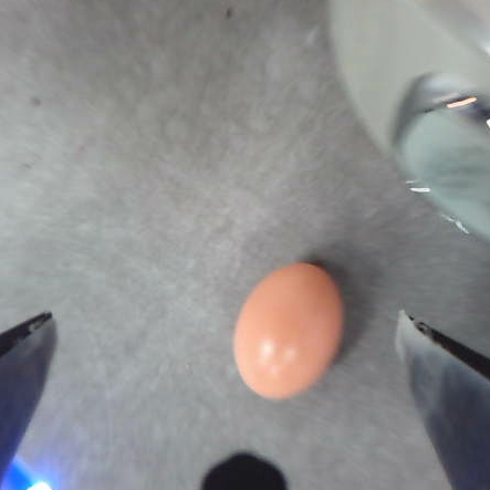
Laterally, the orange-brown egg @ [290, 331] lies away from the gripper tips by two centimetres right.
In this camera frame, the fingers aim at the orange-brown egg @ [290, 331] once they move down.
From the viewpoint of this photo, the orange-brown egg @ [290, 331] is twenty centimetres away.
